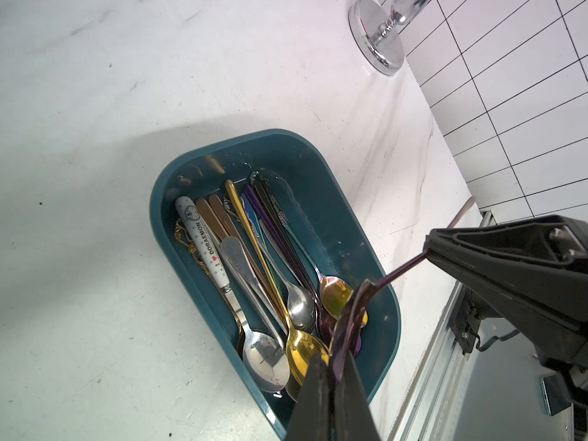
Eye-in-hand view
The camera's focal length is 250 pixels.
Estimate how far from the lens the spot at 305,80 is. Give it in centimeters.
36.2
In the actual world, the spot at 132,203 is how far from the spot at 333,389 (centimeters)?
21.4
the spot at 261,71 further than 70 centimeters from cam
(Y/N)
N
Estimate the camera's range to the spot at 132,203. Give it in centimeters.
22.2
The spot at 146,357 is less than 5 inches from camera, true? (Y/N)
N
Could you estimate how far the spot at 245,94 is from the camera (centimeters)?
30.4
